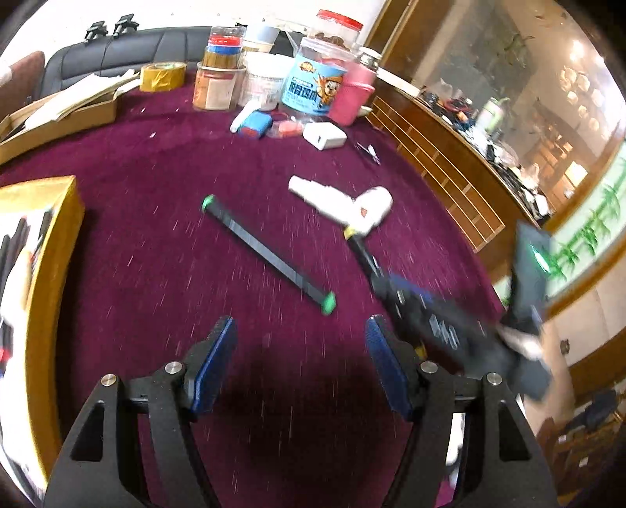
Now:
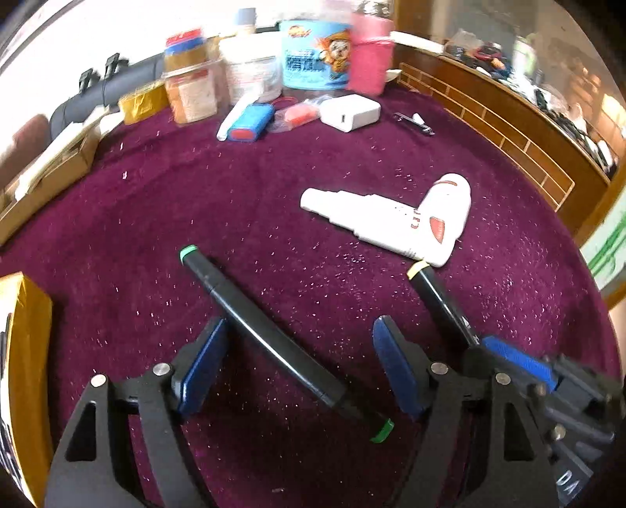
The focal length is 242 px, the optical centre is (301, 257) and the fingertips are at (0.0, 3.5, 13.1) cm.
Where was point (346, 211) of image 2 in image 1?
[314, 194]
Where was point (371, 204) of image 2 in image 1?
[329, 192]
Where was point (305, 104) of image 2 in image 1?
[294, 121]
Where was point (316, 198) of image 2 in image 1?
[297, 182]
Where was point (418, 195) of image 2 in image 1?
[357, 197]
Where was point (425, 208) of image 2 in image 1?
[358, 201]
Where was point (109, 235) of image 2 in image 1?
[143, 174]
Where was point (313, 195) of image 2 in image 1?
[296, 180]
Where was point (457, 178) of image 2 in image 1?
[382, 189]
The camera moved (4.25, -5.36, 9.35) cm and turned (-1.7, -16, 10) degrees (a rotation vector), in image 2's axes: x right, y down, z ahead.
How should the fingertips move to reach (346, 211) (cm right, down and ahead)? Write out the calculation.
In image 1: (314, 194)
Lens distortion: small
Corrected for the turn = (314, 194) rotated by (1.7, 16, -10) degrees = (372, 175)
Disparity in y = 175 - 211 = -36 px
Pixels from centre = 175 - 257 = -82 px
Depth = (focal length · move down - pixels from centre · move ahead) / disparity = (242 · (-5.36) - (-82) · 9.35) / (-36) = (-1297.12 - (-766.7)) / (-36) = -530.42 / (-36) = 14.7 cm
Right of the camera = (x - centre x) · depth / focal length = (346 - 301) · 14.7 / 242 = 2.7 cm
Down from the camera = (y - centre y) · depth / focal length = (211 - 257) · 14.7 / 242 = -2.8 cm
From the fingertips = (right, down, depth) - fingertips = (2.7, -2.8, 14.7) - (0.0, 3.5, 13.1) = (2.7, -6.3, 1.6) cm
Between the fingers? no
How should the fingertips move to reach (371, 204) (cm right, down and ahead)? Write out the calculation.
In image 1: (329, 192)
Lens distortion: small
Corrected for the turn = (329, 192) rotated by (1.7, 16, -10) degrees = (388, 169)
Disparity in y = 169 - 204 = -35 px
Pixels from centre = 169 - 257 = -88 px
Depth = (focal length · move down - pixels from centre · move ahead) / disparity = (242 · (-5.36) - (-88) · 9.35) / (-35) = (-1297.12 - (-822.8)) / (-35) = -474.32 / (-35) = 13.6 cm
Right of the camera ≈ 4.1 cm
Down from the camera ≈ -3.1 cm
From the fingertips = (right, down, depth) - fingertips = (4.1, -3.1, 13.6) - (0.0, 3.5, 13.1) = (4.1, -6.6, 0.5) cm
Between the fingers? no
